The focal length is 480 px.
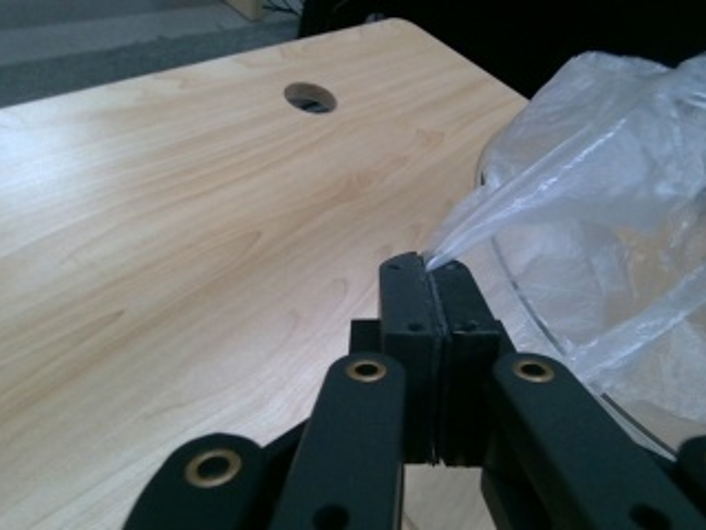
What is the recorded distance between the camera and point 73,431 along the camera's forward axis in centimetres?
22.1

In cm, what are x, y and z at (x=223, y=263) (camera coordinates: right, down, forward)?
(-7.9, -0.1, 29.9)

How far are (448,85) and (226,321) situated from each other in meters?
0.39

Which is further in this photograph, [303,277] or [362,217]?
[362,217]

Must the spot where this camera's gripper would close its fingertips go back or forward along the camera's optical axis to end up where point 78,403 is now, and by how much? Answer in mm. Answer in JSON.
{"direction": "forward", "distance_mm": 116}

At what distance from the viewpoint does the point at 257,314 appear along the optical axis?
0.925 feet

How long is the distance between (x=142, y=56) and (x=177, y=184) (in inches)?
56.73

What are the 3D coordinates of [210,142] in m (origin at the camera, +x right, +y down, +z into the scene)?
(-0.107, -0.093, 0.369)

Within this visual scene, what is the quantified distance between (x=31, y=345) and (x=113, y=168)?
0.14 meters

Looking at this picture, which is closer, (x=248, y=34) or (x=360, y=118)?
(x=360, y=118)

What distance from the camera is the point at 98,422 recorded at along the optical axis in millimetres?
225

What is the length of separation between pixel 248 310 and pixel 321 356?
5.1 centimetres

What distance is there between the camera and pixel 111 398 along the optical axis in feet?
0.77

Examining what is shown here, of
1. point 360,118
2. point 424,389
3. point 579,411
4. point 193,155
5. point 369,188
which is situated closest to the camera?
point 579,411

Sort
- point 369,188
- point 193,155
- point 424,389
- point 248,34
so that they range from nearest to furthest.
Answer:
point 424,389 → point 193,155 → point 369,188 → point 248,34

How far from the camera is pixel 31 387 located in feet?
0.75

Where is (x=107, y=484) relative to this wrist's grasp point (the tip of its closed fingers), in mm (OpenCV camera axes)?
(-121, 87, 98)

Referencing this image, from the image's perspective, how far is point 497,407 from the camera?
0.07 metres

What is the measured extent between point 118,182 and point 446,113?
31.8cm

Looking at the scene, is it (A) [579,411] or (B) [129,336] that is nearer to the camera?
(A) [579,411]

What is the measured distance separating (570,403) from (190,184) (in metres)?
0.32

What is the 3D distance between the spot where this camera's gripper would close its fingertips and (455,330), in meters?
0.03

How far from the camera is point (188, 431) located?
23.2 centimetres

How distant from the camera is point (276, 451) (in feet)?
0.21

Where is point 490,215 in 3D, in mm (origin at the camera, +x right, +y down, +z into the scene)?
(37, -13, 126)

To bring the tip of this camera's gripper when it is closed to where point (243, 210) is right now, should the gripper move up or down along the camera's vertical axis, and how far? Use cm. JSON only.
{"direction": "up", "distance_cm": 4.5}

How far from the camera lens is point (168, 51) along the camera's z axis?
1.58 metres
